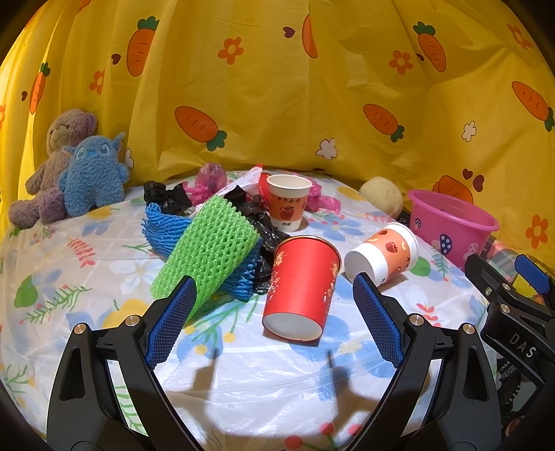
How far off is the spot at pixel (x=356, y=199) from whoever took this picture (cm)? Leave out the unit.
=> 48.3
Work out how far the spot at pixel (x=439, y=151) is from the camera's viewpoint. Report lengths in cm. Leave out the unit.
=> 50.4
I'd like to know the distance between the spot at pixel (x=267, y=346) and the spot at pixel (x=280, y=399). Report lengths in cm. Leave out the unit.
=> 5.4
What distance is the spot at pixel (x=109, y=109) from the camera at (cm)? Leave out the unit.
=> 37.4
